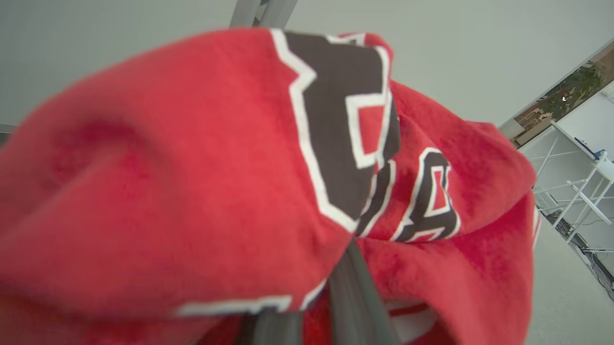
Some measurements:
Input: Is the camera closer to point (x=397, y=30) than to point (x=215, y=17)? Yes or no?
Output: No.
Input: Of point (x=122, y=13) and point (x=518, y=12), which one is farther from the camera?
Output: Point (x=518, y=12).
Input: What depth does the camera see point (x=547, y=16) at (centimetres)? No need to be exact.
Output: Approximately 53 centimeters.
Input: Find the depth of point (x=399, y=64). Report lengths in centimetres. No need to be exact.
Output: Approximately 52 centimeters.
Input: Point (x=122, y=13) and point (x=547, y=16): distance (centimetres)? No need to be exact.
Output: Approximately 88 centimeters.
Input: Depth reading at point (x=530, y=51) (centimetres)? No need to be exact.
Output: Approximately 62 centimeters.
Input: What is the direct line distance between point (x=215, y=17) and point (x=397, y=30) (centimetres)? No need to be exact.
Output: Approximately 33 centimeters.
